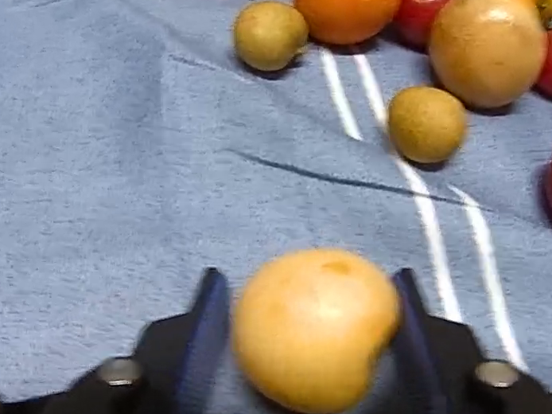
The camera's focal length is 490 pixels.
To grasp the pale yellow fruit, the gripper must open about 3.4 cm.
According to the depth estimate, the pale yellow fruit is 9.6 cm from the camera.
